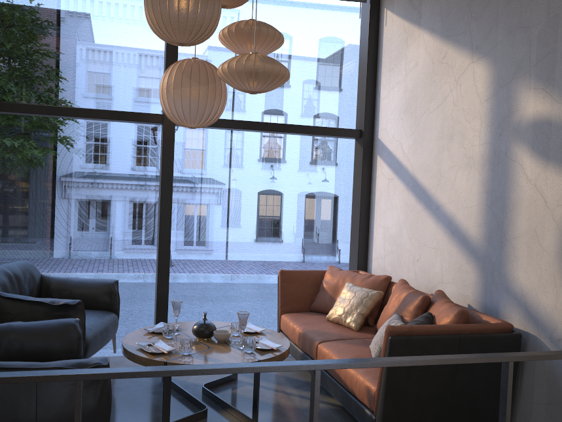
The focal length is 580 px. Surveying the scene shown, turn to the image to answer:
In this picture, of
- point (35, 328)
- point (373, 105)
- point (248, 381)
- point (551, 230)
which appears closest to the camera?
point (551, 230)

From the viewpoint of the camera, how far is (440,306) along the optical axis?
3.55 m

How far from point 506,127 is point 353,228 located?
2195 millimetres

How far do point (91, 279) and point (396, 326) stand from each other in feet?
8.70

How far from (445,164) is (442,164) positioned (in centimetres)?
5

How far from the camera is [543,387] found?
316 cm

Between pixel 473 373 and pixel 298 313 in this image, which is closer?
pixel 473 373

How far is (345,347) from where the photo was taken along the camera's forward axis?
3909mm

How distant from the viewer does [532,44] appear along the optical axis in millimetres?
3329

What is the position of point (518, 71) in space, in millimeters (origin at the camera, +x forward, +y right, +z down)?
(3442, 1411, -828)

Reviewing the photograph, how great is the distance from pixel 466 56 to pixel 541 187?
120 cm

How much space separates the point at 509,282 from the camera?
3.45m

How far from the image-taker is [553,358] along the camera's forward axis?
87.1 inches

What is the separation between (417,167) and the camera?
4565mm

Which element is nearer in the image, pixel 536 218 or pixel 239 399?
pixel 536 218

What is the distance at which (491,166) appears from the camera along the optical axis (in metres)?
3.67

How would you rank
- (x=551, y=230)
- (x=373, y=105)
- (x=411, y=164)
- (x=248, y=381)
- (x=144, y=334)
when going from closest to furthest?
(x=551, y=230), (x=144, y=334), (x=248, y=381), (x=411, y=164), (x=373, y=105)

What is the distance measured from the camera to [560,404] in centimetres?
304

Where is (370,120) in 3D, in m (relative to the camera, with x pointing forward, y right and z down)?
(5.36, 0.83, -0.84)

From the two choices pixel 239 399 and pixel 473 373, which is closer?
pixel 473 373

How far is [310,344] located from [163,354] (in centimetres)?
119

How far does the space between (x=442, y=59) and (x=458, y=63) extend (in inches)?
8.8

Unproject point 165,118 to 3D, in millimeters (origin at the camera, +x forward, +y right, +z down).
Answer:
(4856, -970, -773)
